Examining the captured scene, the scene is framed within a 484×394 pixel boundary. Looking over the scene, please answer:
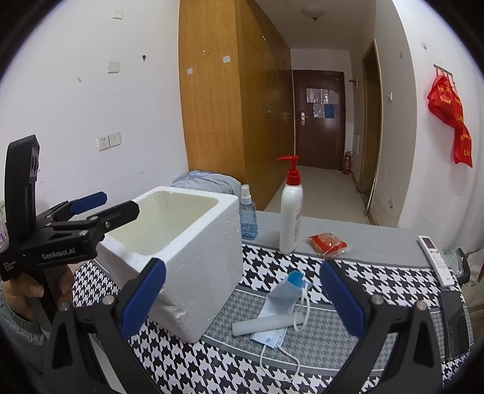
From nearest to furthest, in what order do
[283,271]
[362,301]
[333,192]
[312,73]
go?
[362,301] → [283,271] → [333,192] → [312,73]

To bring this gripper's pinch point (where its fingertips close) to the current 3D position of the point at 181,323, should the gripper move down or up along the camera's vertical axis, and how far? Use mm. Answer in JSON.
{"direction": "down", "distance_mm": 99}

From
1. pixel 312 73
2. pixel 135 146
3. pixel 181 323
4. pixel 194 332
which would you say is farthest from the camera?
pixel 312 73

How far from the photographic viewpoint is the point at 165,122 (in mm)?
1328

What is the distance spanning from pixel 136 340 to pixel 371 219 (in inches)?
86.04

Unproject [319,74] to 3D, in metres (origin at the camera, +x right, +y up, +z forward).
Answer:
(1.515, 2.570, 2.712)

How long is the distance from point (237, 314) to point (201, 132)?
4.966ft

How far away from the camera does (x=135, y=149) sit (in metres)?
1.13

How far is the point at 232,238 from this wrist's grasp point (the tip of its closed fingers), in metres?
0.14

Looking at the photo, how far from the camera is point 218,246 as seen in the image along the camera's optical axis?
0.762 ft

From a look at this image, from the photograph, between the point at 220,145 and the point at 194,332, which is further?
the point at 220,145

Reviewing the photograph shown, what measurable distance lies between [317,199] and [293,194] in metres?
2.16

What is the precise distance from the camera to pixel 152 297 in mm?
84

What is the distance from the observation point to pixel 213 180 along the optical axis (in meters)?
1.48

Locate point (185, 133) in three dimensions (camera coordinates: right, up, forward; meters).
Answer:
(-0.526, 0.669, 1.562)

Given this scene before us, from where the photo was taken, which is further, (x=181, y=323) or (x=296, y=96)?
(x=296, y=96)

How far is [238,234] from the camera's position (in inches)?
11.10

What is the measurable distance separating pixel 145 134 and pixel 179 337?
1.36 m

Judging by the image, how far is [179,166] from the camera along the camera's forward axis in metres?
1.59

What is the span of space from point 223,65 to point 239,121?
0.50 meters

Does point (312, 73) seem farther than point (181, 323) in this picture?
Yes

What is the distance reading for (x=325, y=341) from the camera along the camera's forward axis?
194mm

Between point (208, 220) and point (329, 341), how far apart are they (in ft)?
0.80

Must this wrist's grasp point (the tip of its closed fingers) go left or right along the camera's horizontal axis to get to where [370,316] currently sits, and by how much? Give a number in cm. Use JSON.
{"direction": "right", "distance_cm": 5.4}

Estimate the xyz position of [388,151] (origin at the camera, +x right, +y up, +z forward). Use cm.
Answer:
(135.6, 51.2, 127.0)

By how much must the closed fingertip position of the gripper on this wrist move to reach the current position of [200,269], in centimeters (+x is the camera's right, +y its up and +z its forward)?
(-4.9, -3.6, 7.1)

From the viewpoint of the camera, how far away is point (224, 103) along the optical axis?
4.254 feet
